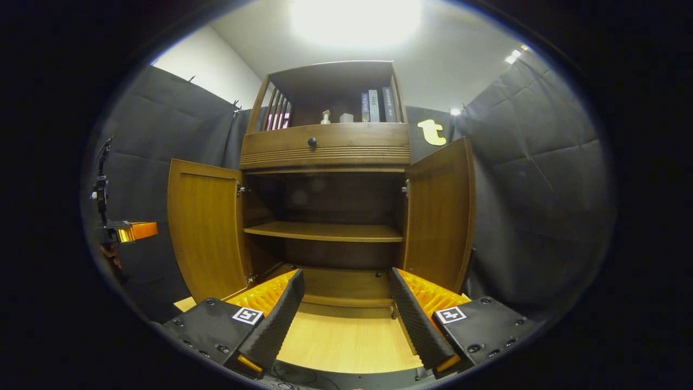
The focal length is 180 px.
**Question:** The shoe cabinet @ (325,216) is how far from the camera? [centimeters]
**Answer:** 30.4 centimeters

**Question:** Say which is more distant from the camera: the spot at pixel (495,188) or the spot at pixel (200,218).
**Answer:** the spot at pixel (495,188)

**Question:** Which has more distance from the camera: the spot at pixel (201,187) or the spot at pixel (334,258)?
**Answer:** the spot at pixel (334,258)

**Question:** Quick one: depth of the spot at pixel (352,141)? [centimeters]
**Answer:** 16.3 centimeters

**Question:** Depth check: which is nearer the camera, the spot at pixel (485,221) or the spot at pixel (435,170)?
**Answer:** the spot at pixel (435,170)

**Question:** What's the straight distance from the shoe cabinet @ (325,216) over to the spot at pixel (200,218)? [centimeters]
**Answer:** 21.2 centimeters

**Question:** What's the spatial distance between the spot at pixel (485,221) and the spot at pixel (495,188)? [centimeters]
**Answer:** 7.8 centimeters

